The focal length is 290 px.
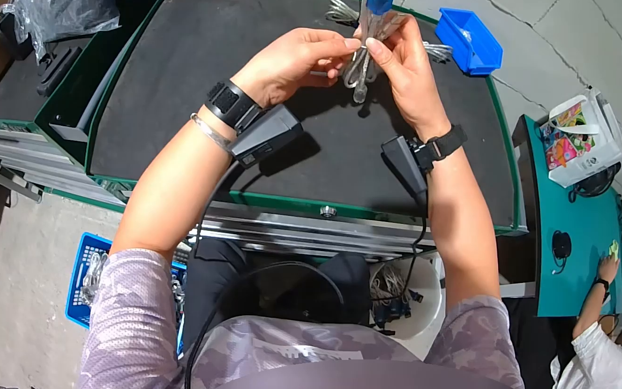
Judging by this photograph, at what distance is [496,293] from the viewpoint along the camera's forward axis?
1.009 feet

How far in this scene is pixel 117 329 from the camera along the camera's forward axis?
0.180m

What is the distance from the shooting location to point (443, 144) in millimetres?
300

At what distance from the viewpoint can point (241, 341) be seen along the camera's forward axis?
270 millimetres

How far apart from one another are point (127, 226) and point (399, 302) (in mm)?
993

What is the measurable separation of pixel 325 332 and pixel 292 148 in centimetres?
23.0

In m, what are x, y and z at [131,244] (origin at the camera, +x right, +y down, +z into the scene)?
(-0.185, 0.050, 0.253)

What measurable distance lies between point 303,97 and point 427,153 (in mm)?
384

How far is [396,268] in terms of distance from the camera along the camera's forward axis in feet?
3.487

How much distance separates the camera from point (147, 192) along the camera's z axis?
261mm

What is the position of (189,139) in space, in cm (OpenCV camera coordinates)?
(-12.1, -5.7, 27.0)

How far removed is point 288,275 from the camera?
1.037 metres

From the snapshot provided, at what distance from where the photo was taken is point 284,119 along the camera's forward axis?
0.267 metres

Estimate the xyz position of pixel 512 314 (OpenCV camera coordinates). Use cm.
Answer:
(85.3, 47.0, 90.1)

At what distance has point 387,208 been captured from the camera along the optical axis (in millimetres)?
374

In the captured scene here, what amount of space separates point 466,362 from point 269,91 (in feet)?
1.147
